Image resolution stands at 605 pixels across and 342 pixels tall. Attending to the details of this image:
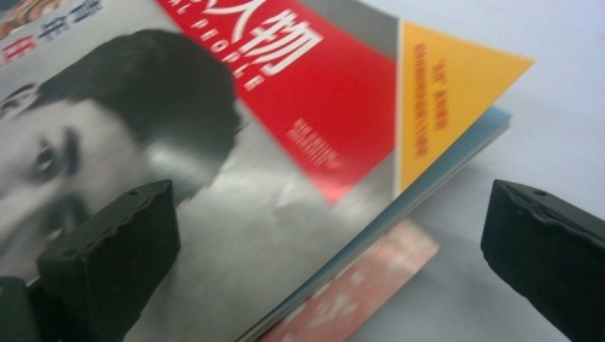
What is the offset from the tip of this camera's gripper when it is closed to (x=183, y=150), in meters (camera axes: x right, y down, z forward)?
(-0.053, -0.014, 0.004)

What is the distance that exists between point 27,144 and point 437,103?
0.163 meters

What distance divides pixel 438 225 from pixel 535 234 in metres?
0.050

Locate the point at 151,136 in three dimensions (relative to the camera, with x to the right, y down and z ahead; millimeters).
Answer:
(-59, -13, 121)

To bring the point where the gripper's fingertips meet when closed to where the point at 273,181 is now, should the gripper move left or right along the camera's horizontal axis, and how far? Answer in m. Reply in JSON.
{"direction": "left", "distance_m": 0.018}

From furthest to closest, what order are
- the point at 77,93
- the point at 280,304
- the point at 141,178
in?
the point at 77,93 > the point at 141,178 > the point at 280,304

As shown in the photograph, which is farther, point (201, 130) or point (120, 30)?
point (120, 30)

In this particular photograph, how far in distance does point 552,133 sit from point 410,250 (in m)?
0.085

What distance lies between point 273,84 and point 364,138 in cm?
4.4

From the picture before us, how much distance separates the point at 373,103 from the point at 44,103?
5.81 inches

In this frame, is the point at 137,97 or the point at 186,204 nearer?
the point at 186,204

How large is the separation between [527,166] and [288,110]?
0.095m

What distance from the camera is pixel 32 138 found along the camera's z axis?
0.436 ft

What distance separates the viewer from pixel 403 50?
4.41 inches

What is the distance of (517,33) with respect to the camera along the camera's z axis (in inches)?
5.91

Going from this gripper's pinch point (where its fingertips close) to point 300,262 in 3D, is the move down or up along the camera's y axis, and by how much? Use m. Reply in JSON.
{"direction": "down", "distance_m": 0.021}

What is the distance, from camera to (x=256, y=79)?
4.89 inches

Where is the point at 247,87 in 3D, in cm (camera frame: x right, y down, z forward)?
(-2.1, -3.3, 12.3)

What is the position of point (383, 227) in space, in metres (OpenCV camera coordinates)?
(0.025, 0.017, 0.095)

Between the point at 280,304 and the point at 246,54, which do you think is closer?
the point at 280,304

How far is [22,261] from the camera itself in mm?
93

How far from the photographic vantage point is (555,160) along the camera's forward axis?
0.119 meters

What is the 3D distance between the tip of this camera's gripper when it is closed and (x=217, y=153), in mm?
41

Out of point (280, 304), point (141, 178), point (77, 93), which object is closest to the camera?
point (280, 304)

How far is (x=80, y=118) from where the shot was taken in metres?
0.133

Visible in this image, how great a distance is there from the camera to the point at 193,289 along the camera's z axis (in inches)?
3.66

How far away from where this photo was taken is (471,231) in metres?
0.113
